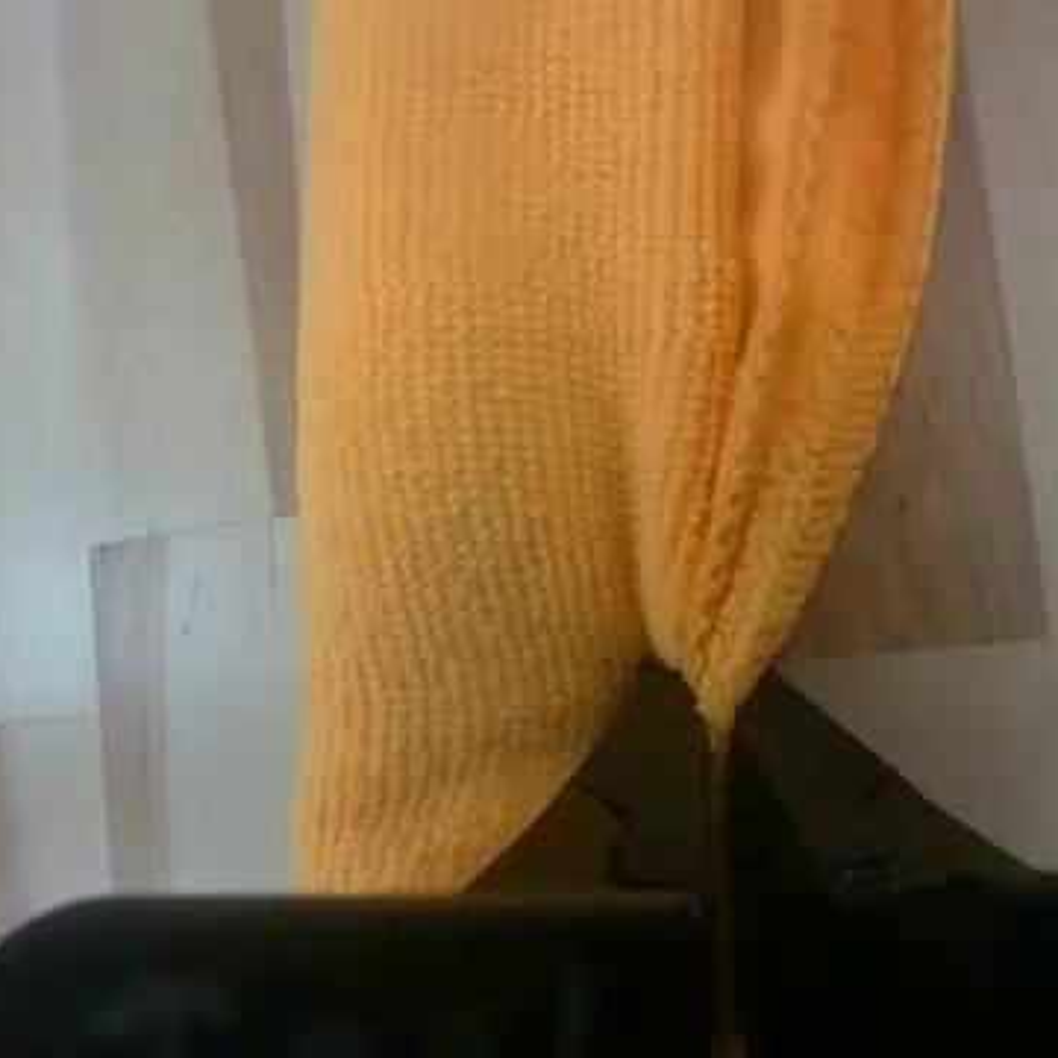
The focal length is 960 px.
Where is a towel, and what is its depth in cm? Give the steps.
Position in the image: (624, 177)
Edges: (298, 445), (871, 445)
Size in the image = 871 - 298 = 573 px
Real size ≈ 5.7 cm
Depth = focal length × real size / size in the image = 960 × 5.7 / 573 = 9.5 cm
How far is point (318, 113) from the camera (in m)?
0.101
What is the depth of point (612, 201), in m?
0.092
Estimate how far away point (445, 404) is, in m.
0.093
